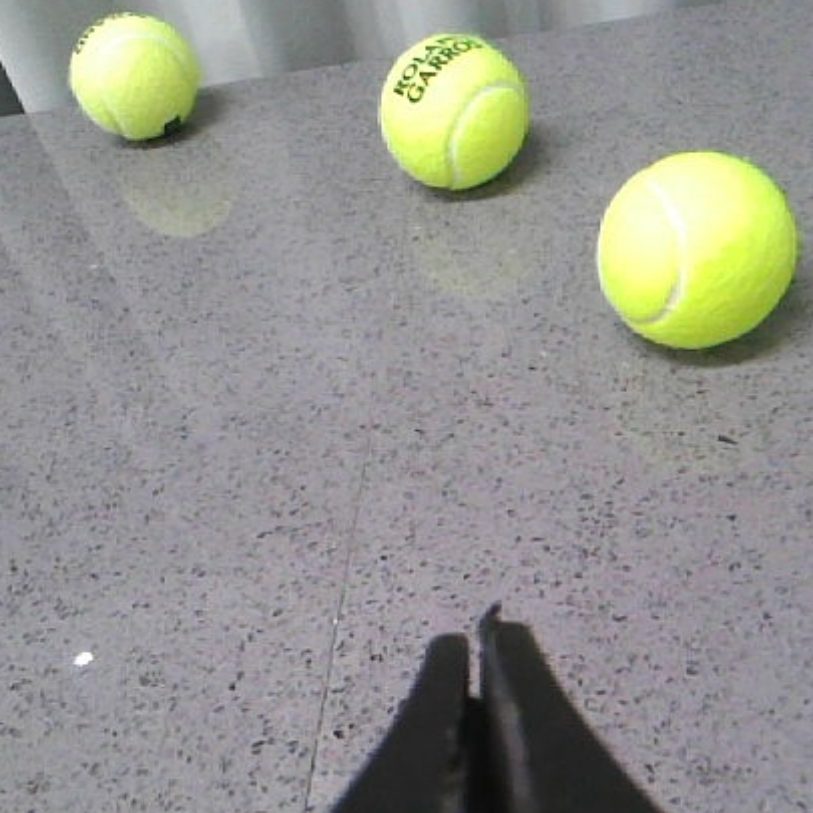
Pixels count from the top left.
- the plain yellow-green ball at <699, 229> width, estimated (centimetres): 6.5
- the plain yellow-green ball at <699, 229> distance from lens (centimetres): 31.8
